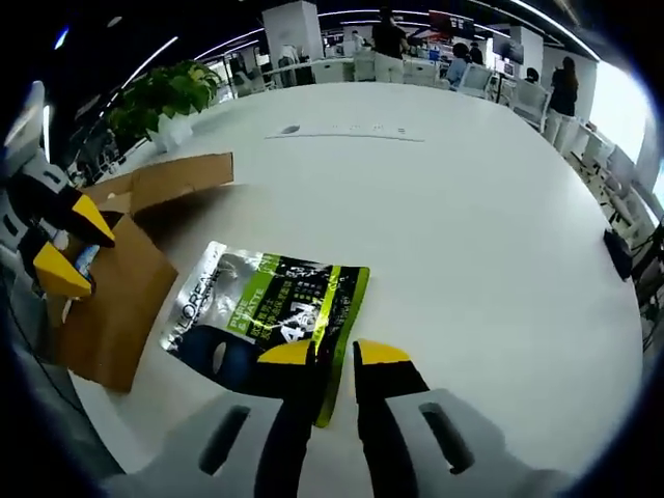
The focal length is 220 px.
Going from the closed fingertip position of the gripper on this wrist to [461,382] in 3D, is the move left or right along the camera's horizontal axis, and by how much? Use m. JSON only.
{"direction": "right", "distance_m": 0.074}

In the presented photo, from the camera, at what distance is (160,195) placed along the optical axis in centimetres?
15.1

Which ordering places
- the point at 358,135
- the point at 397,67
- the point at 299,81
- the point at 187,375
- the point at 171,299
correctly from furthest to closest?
the point at 299,81
the point at 397,67
the point at 358,135
the point at 171,299
the point at 187,375

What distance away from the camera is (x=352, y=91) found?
570mm

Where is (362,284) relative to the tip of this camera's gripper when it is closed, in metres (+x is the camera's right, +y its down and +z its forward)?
(0.011, -0.026, 0.033)

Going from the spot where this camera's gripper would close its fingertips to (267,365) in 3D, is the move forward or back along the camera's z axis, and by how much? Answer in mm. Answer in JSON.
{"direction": "back", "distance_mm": 51}

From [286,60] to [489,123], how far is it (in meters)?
4.90

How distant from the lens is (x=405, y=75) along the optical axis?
189.6cm

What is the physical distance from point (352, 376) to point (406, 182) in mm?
209

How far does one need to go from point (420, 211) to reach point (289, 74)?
183.14 inches

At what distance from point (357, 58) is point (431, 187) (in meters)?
2.93

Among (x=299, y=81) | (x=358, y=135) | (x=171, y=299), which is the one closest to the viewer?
(x=171, y=299)

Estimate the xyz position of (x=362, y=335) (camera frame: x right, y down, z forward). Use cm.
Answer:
(2.0, 6.1, 13.9)

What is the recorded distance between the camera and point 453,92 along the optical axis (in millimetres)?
587

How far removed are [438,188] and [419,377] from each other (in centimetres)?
21.5

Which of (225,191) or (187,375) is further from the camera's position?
(225,191)

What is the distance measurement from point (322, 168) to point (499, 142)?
365mm

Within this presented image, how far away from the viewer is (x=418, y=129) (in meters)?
0.34

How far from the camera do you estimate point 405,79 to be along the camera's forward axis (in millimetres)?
1939

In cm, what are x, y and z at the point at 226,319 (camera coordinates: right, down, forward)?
(-8.5, 5.9, 15.3)

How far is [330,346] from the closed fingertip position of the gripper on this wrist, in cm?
1.8

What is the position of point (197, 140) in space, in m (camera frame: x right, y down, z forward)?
(-0.386, -0.300, 0.485)

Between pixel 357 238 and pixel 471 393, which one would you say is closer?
pixel 471 393

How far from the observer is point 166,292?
0.568 ft

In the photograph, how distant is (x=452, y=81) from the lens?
1556 millimetres

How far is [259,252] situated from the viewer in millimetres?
195

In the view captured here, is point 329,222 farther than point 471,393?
Yes
